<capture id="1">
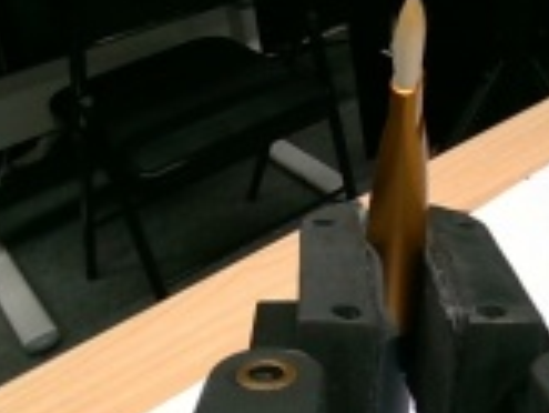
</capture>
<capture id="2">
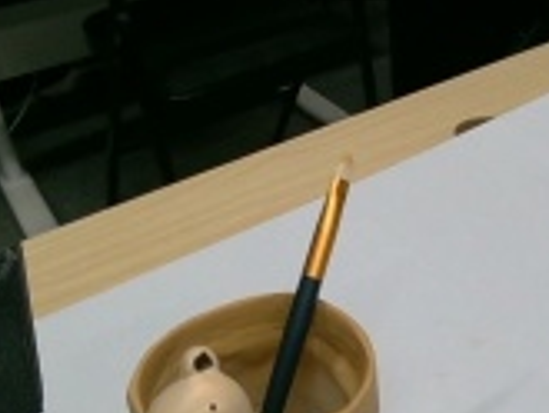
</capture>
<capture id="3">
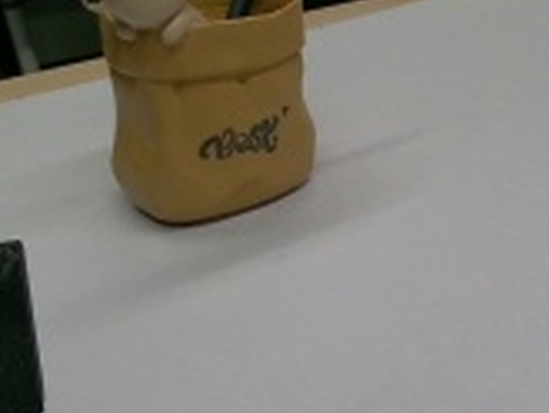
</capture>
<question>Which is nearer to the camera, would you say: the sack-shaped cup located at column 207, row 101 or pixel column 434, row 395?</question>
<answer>Pixel column 434, row 395</answer>
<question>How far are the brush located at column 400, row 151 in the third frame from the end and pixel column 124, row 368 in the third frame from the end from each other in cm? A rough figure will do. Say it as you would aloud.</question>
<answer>Thirty-eight centimetres</answer>
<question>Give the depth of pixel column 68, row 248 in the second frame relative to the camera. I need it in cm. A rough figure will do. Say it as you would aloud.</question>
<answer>Forty-five centimetres</answer>
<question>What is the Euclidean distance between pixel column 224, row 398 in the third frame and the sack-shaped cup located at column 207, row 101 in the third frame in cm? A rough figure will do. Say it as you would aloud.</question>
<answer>Eleven centimetres</answer>
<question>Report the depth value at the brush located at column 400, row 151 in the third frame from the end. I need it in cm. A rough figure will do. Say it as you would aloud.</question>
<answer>Ten centimetres</answer>
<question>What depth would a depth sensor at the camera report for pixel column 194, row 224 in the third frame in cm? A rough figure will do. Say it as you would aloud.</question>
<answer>Thirty centimetres</answer>
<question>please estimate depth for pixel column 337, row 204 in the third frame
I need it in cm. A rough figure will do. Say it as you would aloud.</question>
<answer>Thirty centimetres</answer>
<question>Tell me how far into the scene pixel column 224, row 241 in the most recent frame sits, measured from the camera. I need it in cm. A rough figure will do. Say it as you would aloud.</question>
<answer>Twenty-eight centimetres</answer>
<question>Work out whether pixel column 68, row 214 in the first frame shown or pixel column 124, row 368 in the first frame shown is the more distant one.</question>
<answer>Pixel column 68, row 214 in the first frame shown</answer>
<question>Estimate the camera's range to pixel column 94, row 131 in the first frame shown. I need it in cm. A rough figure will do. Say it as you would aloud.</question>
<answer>One hundred seventeen centimetres</answer>
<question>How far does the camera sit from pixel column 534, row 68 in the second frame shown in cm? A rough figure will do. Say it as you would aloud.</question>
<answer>Sixty centimetres</answer>
